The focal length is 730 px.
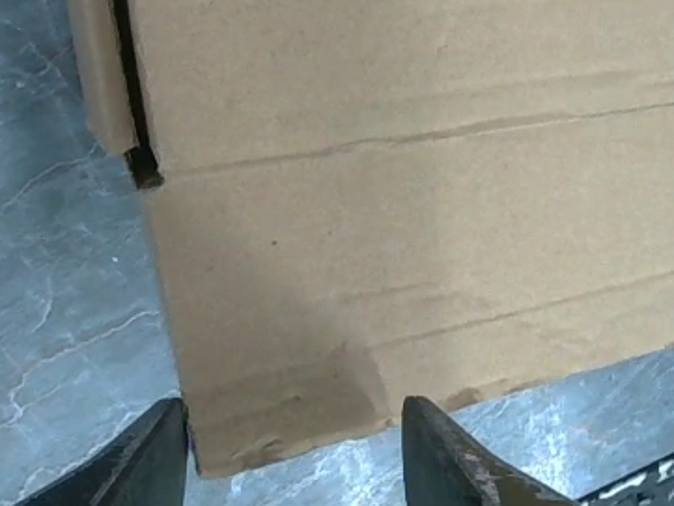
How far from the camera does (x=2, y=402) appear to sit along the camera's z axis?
8.31 inches

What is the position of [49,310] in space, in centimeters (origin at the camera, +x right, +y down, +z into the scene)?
(-8.4, 1.7, 20.9)

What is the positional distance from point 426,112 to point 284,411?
0.215ft

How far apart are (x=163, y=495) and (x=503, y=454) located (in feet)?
0.694

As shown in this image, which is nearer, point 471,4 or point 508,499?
point 508,499

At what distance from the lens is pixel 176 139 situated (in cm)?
13.0

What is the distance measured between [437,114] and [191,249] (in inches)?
2.18

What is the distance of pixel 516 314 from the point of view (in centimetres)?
16.3

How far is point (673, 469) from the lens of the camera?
0.348m

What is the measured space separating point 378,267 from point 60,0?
110 mm

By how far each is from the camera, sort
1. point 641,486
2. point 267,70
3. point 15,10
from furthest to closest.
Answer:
point 641,486 > point 15,10 > point 267,70

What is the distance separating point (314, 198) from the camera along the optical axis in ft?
0.462

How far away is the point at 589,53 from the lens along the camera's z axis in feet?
0.524

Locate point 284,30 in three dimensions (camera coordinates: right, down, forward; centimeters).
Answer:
(-1.0, -3.9, 13.3)

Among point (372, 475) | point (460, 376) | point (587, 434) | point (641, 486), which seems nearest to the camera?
point (460, 376)

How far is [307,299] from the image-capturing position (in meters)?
0.144

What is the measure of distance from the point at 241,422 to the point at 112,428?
0.103m

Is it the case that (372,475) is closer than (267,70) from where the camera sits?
No

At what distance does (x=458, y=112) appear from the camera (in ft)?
0.492

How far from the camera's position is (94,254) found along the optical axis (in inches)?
8.24

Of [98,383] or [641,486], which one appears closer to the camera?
[98,383]

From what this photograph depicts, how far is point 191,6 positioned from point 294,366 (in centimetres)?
6.9

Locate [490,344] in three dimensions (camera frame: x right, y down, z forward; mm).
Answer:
(34, 20, 161)
